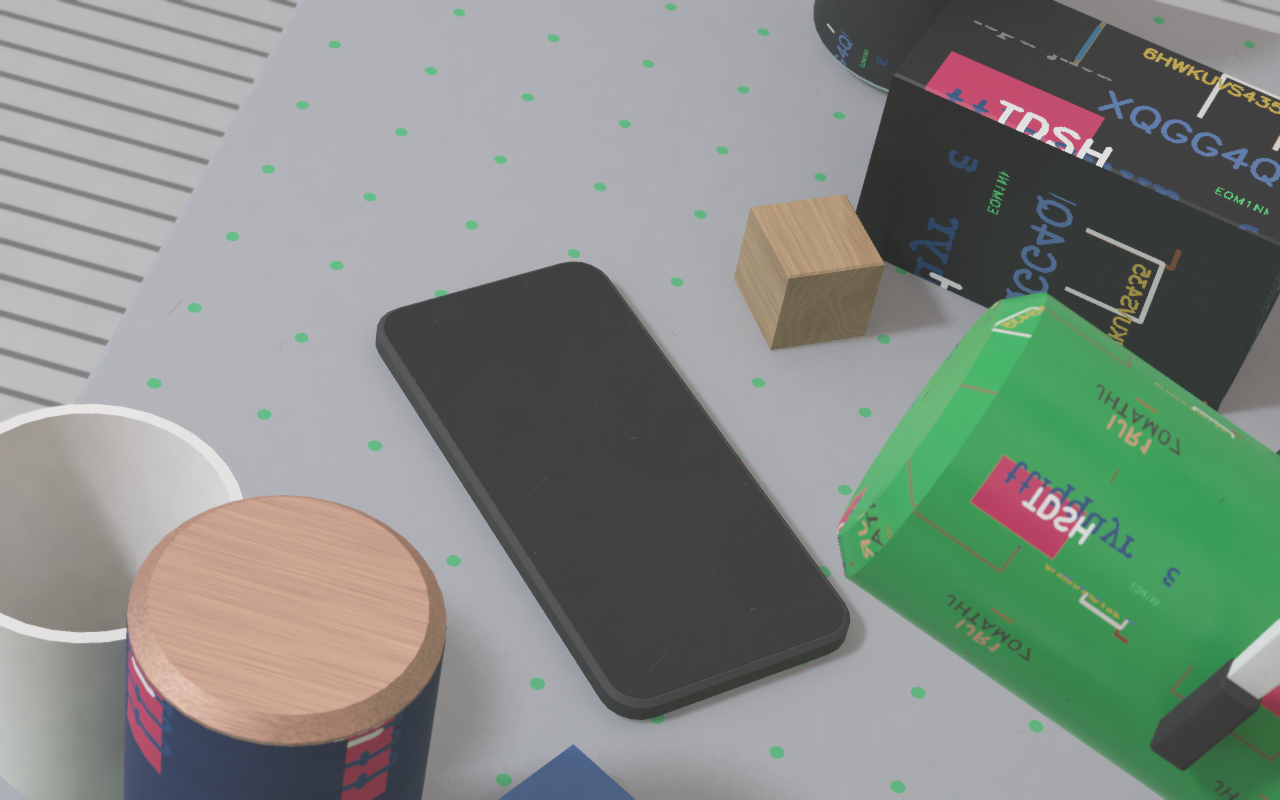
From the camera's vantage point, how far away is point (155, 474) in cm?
65.7

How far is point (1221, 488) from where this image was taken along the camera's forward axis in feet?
1.705

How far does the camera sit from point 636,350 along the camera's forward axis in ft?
2.595

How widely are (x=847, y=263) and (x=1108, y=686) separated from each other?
0.292 meters

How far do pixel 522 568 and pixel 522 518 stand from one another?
0.050 ft

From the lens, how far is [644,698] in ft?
2.309

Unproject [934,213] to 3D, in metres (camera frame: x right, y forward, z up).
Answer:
(0.089, 0.824, 0.056)

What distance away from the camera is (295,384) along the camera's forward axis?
0.773m

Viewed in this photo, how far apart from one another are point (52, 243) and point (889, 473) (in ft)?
5.376

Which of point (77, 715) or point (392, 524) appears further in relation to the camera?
point (392, 524)

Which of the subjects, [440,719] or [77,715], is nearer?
[77,715]

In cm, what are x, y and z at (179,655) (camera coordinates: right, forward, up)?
(-9.3, 55.0, -5.2)

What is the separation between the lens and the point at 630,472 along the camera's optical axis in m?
0.757

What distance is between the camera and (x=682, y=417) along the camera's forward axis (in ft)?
2.543

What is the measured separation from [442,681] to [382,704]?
15.8 centimetres

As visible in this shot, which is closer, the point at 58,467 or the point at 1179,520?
the point at 1179,520

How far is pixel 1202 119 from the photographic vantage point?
2.641ft
